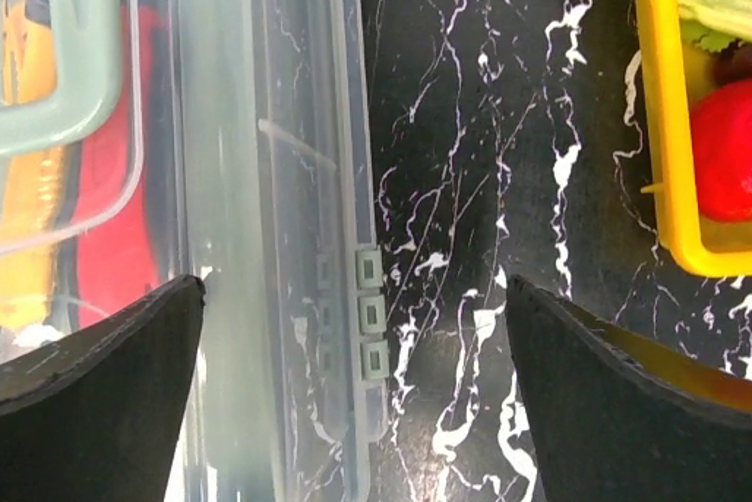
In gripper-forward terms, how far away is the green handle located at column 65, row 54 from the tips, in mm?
60 millimetres
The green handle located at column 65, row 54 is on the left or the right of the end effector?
left
